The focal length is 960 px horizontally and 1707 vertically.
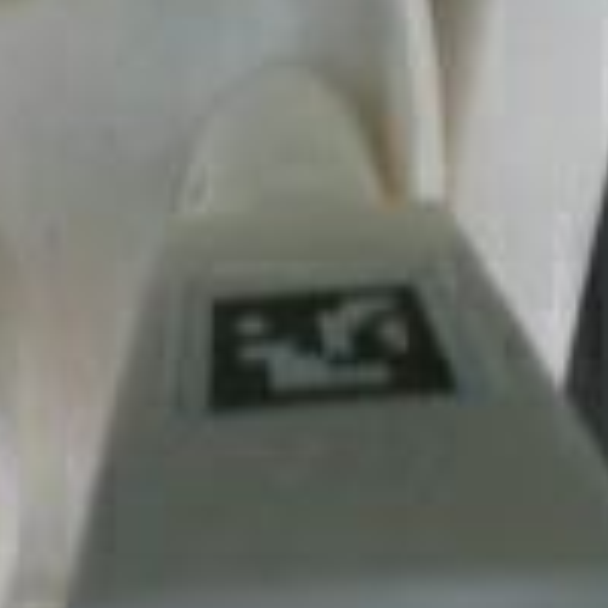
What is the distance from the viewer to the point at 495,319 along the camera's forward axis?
88 mm

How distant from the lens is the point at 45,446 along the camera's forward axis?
0.504 ft

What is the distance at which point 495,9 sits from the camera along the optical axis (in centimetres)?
12.2

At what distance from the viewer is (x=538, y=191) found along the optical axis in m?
0.129

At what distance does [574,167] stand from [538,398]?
55 mm

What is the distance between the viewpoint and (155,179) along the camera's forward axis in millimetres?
144

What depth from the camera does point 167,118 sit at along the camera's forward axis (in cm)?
14.2

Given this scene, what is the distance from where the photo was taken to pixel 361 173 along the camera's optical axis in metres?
0.128

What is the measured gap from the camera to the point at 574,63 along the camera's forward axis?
0.408 feet

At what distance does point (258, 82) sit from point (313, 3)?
0.033 feet

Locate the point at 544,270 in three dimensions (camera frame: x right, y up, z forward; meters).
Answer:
(0.033, 0.003, 0.133)

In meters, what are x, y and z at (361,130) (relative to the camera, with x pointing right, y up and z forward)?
(0.008, 0.014, 0.137)

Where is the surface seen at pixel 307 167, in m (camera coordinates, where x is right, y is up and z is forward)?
(0.000, 0.009, 0.115)

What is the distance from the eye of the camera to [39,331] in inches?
5.86
